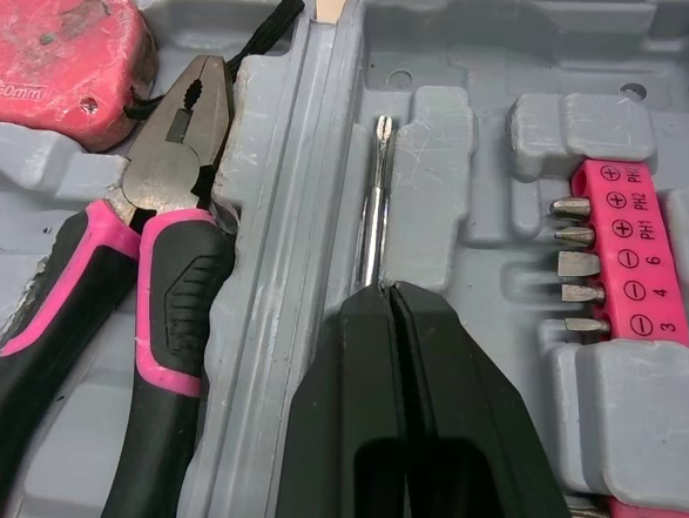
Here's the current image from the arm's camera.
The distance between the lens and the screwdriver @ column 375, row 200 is 120 mm.
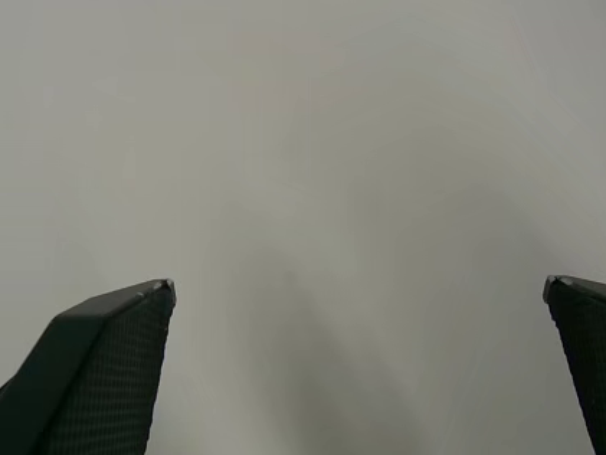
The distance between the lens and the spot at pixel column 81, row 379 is 64 mm.
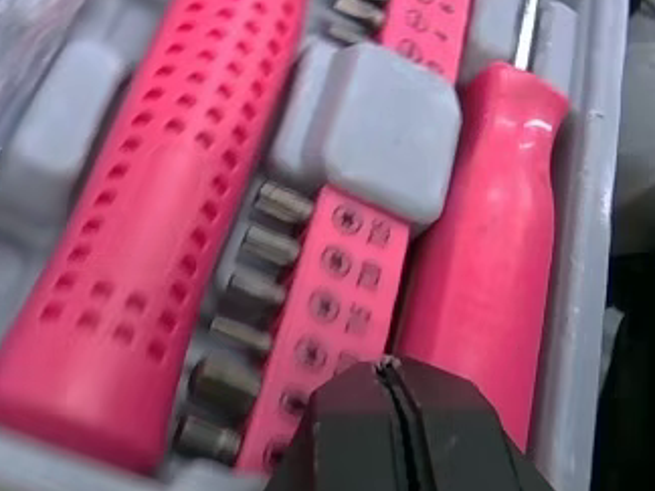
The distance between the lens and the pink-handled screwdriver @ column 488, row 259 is 122 mm.
